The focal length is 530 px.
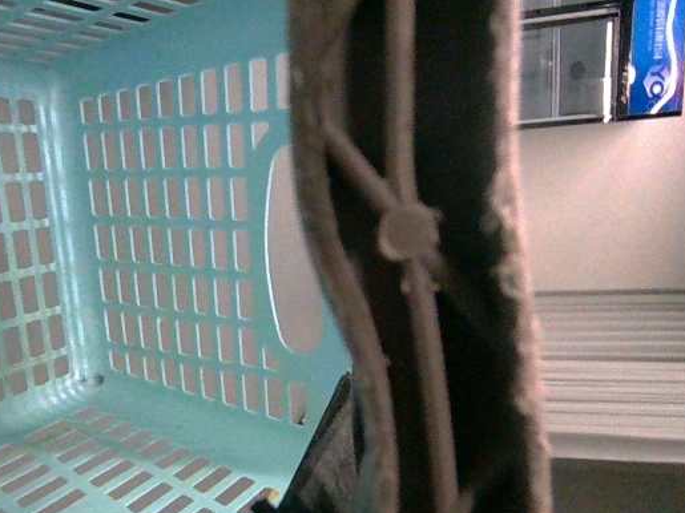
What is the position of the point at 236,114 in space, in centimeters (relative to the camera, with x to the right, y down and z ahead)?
(-5.2, -6.9, 26.1)

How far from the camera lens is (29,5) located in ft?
0.73

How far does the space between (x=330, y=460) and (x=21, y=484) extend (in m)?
0.25

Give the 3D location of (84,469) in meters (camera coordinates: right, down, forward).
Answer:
(-0.135, 0.112, 0.266)

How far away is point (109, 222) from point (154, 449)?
0.443 feet

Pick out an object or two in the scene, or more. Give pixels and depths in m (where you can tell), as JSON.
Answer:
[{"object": "basket", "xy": [57, 261], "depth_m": 0.317}, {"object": "brown handle", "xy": [409, 234]}]

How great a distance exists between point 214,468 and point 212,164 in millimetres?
157

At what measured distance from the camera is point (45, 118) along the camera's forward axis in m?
0.30

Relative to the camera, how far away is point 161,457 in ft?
0.90

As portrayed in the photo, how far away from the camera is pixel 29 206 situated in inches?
11.77

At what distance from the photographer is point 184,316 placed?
304mm

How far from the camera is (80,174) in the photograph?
31.1 cm

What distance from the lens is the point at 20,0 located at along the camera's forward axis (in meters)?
0.22

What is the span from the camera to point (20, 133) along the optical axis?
11.47 inches

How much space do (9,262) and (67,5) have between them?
5.74 inches
